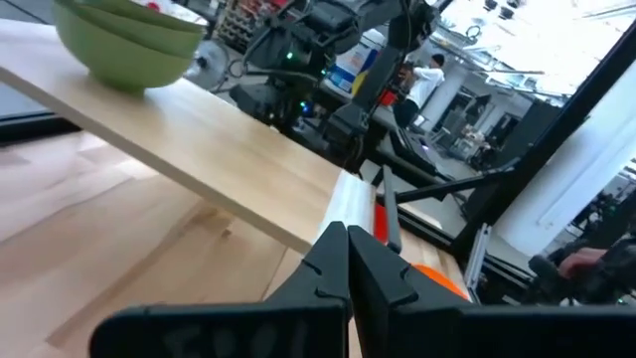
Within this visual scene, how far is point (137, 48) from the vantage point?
0.876 feet

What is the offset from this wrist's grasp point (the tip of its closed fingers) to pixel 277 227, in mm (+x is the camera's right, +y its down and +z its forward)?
(-44, 16, 142)

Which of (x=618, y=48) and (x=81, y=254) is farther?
(x=618, y=48)

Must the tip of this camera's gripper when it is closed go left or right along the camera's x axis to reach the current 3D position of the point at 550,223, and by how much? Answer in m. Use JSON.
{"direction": "right", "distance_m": 2.228}

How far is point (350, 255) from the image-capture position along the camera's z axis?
86mm

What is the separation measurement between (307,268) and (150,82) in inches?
11.76

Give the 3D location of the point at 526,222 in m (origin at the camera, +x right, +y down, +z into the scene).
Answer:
(2.077, 0.409, 3.226)

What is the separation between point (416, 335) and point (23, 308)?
33.7cm

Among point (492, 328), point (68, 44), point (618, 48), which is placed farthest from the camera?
point (618, 48)

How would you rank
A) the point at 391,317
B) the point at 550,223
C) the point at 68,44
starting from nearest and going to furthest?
the point at 391,317, the point at 68,44, the point at 550,223

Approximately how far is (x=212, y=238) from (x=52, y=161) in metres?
0.230

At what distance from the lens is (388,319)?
6.3 cm

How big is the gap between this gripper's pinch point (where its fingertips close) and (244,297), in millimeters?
331

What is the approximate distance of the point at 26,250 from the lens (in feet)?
0.988

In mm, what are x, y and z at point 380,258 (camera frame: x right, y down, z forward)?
(15, 19, 79)

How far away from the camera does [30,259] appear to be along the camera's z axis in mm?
296

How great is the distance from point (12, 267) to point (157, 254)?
0.422 ft

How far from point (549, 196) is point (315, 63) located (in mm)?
3448

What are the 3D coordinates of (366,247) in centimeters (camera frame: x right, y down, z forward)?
(1.2, 1.7, 8.5)

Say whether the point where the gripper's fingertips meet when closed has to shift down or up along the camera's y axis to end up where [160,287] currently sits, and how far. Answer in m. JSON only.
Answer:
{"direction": "down", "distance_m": 0.095}

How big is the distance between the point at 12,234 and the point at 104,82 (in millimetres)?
172

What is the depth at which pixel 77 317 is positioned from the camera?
0.272 m

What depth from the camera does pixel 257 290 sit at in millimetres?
421

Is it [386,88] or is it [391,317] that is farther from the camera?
[386,88]

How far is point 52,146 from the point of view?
444mm

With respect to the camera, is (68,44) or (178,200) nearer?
(68,44)

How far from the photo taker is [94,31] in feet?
0.839
